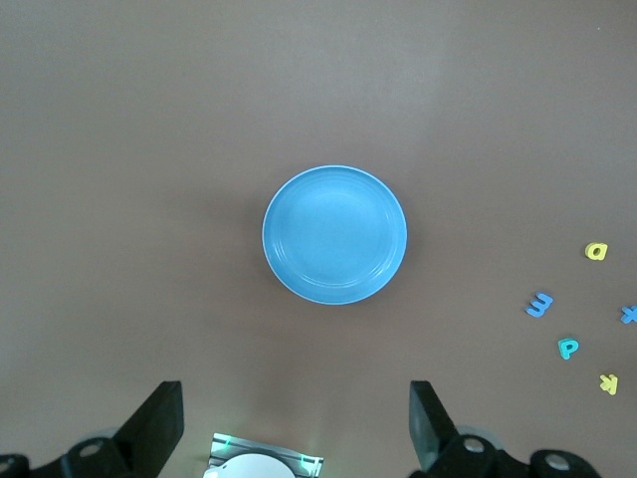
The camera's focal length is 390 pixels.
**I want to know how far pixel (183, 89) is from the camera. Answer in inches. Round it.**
Approximately 20 in.

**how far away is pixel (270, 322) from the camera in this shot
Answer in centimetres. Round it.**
Estimated at 59 cm.

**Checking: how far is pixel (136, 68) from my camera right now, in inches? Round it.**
It's roughly 20 in from the lens.

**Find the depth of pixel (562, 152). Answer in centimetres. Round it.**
It's about 51 cm away.

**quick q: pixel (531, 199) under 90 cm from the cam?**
yes

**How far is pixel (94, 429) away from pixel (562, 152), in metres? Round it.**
That's roughly 0.86 m.

